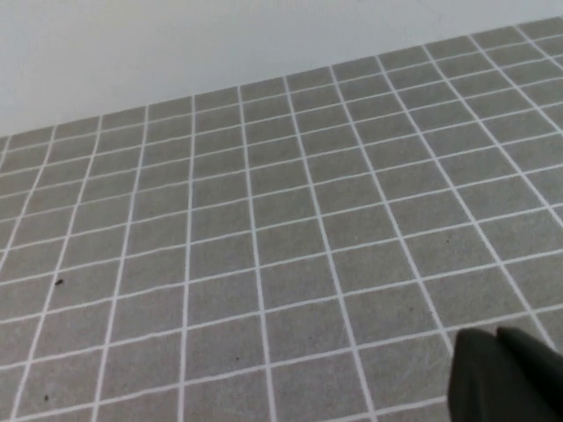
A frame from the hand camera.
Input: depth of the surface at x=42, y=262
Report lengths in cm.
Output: 33.5 centimetres.
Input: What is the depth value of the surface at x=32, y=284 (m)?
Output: 0.321 metres.
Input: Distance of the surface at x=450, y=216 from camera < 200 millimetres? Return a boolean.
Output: False
